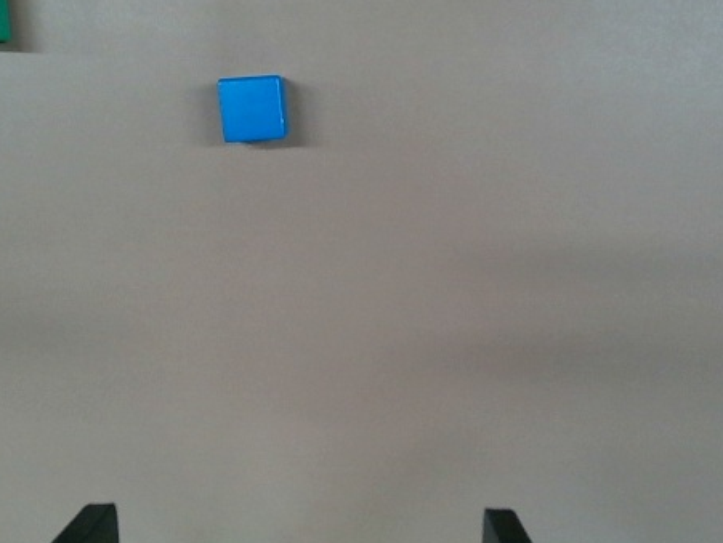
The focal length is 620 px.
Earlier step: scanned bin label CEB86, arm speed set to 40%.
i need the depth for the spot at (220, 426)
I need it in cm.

63.7

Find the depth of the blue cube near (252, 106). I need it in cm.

50.4

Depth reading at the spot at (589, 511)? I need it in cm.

68.4

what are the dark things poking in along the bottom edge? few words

The gripper's fingertips

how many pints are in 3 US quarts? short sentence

There are 6 US pints in 3 US quarts.

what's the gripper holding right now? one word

Nothing

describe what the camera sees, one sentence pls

A blue block sits on a plain greyish-beige surface, with part of a green object at the top-left corner and two dark gripper fingertips at the bottom edge.

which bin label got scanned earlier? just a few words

Bin label CEB86

